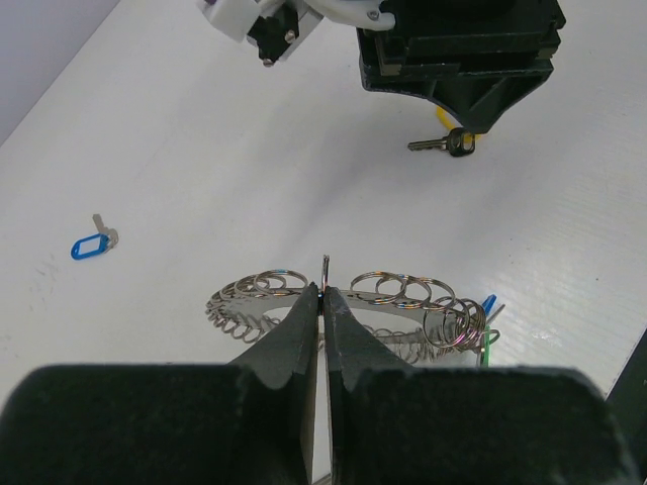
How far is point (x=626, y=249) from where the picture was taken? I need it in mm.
Roughly 256 millimeters.
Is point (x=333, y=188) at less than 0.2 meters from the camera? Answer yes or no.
No
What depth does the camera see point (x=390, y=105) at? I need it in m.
Roughly 0.351 meters.
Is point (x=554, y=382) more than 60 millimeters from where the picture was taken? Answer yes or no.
No
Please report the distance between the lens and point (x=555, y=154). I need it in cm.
I'd estimate 29.1 centimeters.
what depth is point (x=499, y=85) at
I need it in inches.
Around 9.2 inches.
